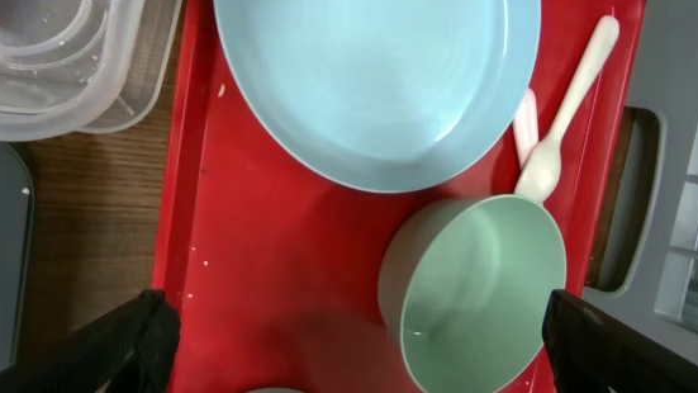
<question>Where does the pale blue plate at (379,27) sit relative to the end effector, in its frame, along all three axes (centimeters)?</question>
<answer>Right 1.0 centimetres; up 4.2 centimetres; forward 15.7 centimetres.</answer>
<question>With respect to the gripper, is the red tray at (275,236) located on the left or on the right?</question>
<answer>Left.</answer>
<question>how much further forward from the jaw tips to the spoon at (540,176)
(in centimeters)</question>
<answer>Approximately 17.1 centimetres.</answer>
<question>Does the end effector have to travel left to line up with the spoon at (540,176)? Reply YES or NO.</question>
<answer>NO.</answer>
<question>Need depth of the red tray from the camera. (in centimeters)</question>
<answer>Approximately 21.1 centimetres.</answer>
